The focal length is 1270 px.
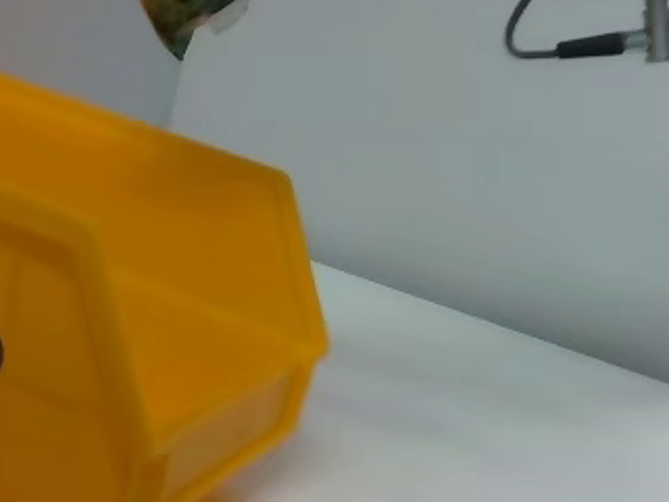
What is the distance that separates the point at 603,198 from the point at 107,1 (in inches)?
12.79

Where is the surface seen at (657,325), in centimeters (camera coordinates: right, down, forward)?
(20.1, 4.7, 79.3)

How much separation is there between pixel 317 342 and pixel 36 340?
0.448 feet

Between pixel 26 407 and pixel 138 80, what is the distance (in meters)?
0.455

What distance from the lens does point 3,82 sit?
1.721 feet

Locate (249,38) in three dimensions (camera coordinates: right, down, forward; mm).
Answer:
(-57, -142, 843)

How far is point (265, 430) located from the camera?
1.546 ft

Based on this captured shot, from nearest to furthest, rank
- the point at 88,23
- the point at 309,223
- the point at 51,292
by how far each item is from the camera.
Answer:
the point at 51,292
the point at 88,23
the point at 309,223

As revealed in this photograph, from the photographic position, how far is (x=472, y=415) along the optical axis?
0.641 m

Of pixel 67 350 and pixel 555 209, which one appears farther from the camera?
pixel 555 209

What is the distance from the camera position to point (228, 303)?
1.642 feet

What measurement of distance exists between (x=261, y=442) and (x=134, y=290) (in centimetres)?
8.9

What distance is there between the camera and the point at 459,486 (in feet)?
1.826

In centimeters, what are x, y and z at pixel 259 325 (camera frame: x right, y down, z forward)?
(-2.9, 2.9, 49.7)

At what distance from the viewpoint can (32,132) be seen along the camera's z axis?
20.43 inches

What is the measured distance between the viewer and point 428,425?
614 millimetres

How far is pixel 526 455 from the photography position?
24.07 inches

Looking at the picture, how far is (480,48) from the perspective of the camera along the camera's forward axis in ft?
2.618

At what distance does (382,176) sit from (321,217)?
0.051 metres

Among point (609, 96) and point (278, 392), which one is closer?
point (278, 392)

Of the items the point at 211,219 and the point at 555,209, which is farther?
the point at 555,209

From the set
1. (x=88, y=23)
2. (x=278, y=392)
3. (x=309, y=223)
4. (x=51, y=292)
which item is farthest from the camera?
(x=309, y=223)

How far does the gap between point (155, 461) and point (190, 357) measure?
12.4 centimetres
